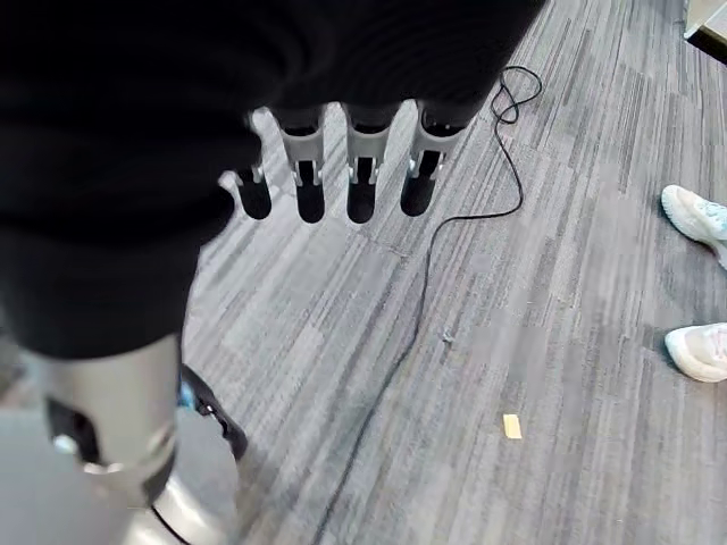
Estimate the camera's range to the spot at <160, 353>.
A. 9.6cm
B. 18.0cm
A
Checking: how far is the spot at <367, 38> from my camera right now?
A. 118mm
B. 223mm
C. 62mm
C
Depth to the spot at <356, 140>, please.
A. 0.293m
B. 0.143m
B
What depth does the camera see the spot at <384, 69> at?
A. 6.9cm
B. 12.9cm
A
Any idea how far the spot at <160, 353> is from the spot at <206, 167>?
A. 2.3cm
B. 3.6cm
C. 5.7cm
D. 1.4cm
C
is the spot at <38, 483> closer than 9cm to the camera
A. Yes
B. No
B
